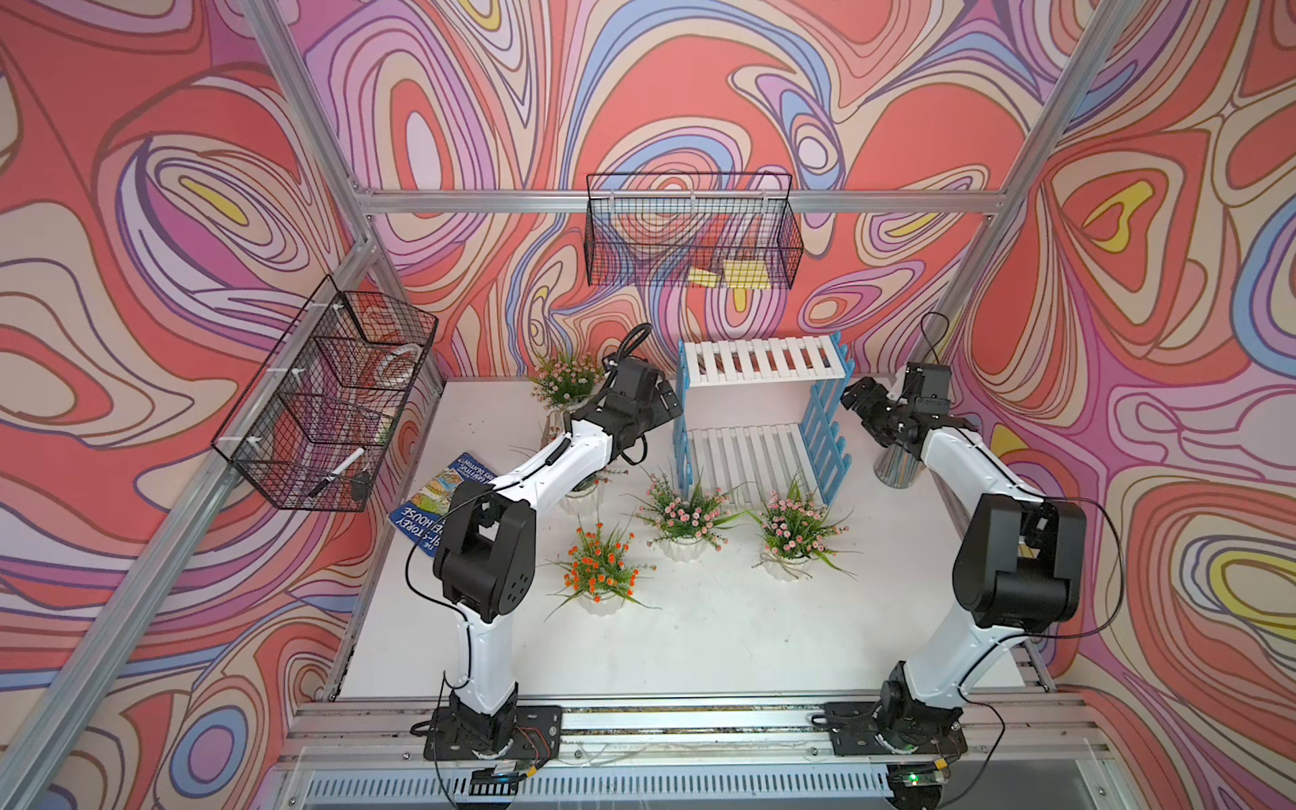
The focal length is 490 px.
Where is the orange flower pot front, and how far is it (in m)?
(595, 576), 0.752 m
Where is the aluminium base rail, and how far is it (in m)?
(1075, 759), 0.730 m
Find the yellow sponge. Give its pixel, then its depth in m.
(736, 277), 0.850 m
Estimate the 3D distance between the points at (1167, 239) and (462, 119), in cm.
104.1
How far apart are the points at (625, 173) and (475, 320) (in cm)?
47.6
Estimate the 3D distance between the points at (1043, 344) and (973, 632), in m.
0.578
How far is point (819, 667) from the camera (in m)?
0.819
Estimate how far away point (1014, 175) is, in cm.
88.7
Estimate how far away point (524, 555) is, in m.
0.514
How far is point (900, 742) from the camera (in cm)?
69.4
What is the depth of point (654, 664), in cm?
81.5
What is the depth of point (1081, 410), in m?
0.771
